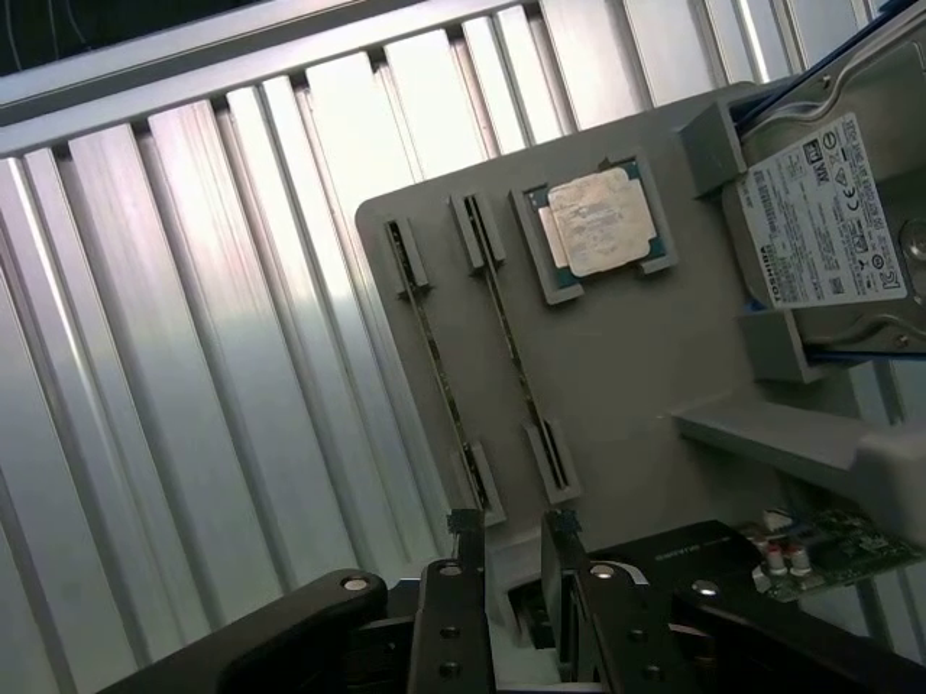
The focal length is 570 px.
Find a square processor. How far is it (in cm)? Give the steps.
Location: (596, 220)
Endpoints: (588, 175), (618, 267)
Size in the image = √((618 − 588)² + (267 − 175)²) = 97 px
True size ≈ 4.4 cm
Depth = focal length × true size / size in the image = 570 × 4.4 / 97 = 25.9 cm
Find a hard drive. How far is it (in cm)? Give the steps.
Location: (825, 217)
Endpoints: (823, 64), (823, 354)
Size in the image = 354 − 64 = 290 px
True size ≈ 11.0 cm
Depth = focal length × true size / size in the image = 570 × 11.0 / 290 = 21.6 cm
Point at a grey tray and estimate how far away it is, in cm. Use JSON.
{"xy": [622, 363], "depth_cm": 27.3}
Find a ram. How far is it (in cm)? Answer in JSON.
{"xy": [514, 340], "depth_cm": 26.0}
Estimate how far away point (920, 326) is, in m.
0.179
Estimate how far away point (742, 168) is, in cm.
23.7
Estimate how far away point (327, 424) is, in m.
0.279
